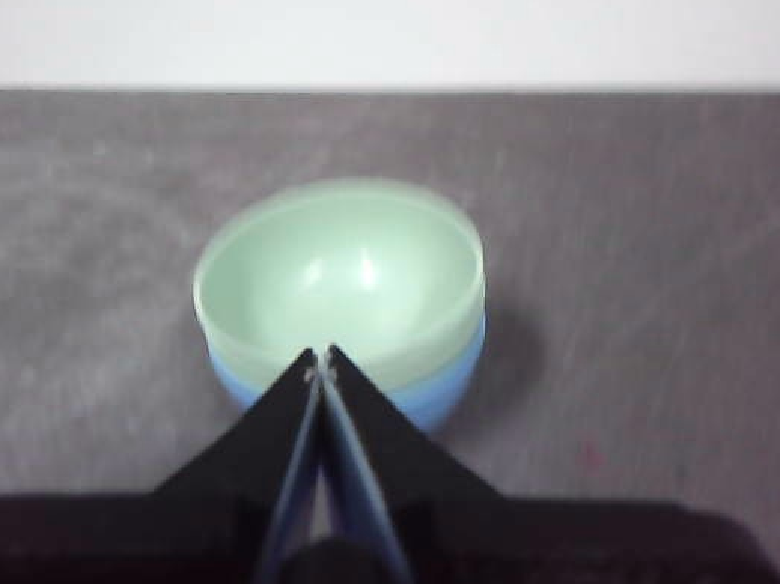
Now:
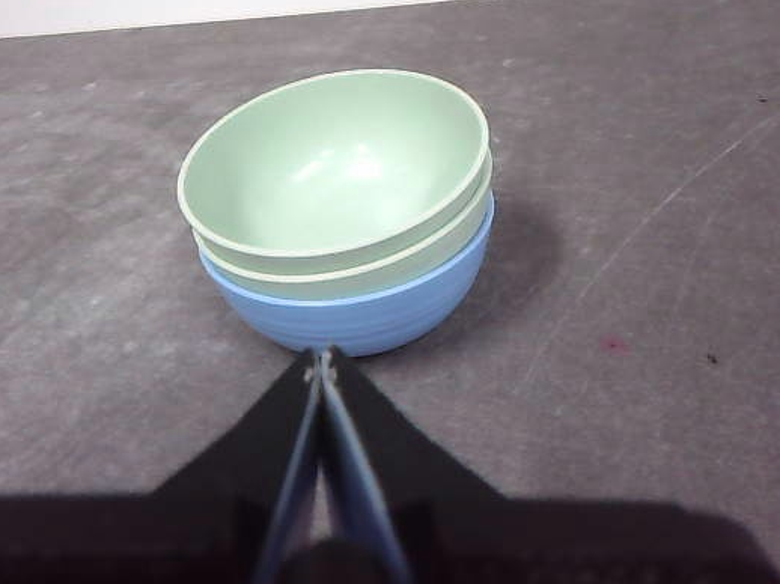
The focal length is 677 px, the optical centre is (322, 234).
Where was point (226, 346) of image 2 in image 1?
hidden
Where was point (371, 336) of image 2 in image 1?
hidden
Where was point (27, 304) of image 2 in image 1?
[35, 374]
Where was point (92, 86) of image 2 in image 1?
[103, 149]
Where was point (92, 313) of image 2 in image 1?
[97, 388]
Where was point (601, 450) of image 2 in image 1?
hidden
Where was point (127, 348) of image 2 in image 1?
[129, 424]
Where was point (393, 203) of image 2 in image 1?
[391, 300]
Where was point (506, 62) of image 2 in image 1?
[500, 161]
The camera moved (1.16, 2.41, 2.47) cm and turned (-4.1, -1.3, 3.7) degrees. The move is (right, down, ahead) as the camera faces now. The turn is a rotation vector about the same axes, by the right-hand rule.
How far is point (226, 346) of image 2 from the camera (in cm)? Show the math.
Same point in image 1: hidden, so can't triangulate
Depth by eye ≈ 33.1 cm
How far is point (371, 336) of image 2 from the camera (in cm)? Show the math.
Same point in image 1: hidden, so can't triangulate
Depth by eye ≈ 27.2 cm
